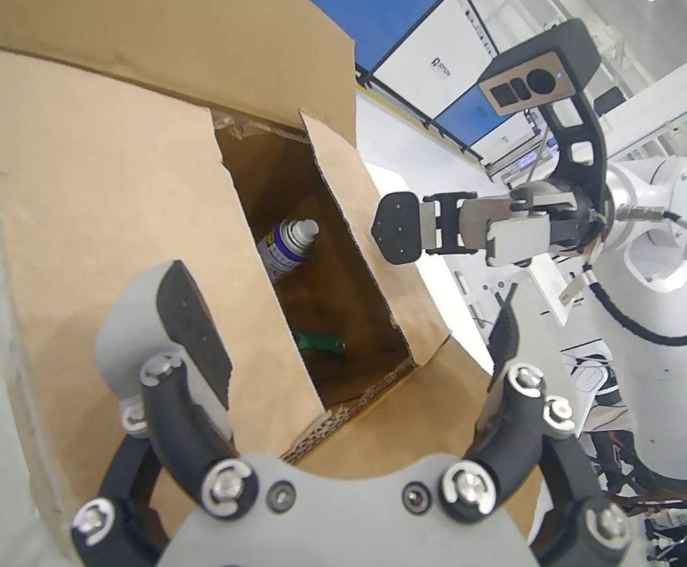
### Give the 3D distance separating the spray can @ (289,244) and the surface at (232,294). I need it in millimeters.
About 138 mm, straight-line.

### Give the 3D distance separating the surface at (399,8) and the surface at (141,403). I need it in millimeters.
About 3194 mm, straight-line.

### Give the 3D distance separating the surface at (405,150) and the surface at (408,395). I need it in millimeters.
About 3182 mm, straight-line.

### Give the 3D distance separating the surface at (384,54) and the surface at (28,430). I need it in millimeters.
About 3369 mm, straight-line.

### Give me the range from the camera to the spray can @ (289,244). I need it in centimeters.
I'd estimate 31.0 cm.

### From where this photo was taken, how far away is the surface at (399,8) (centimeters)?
That's 235.7 cm.

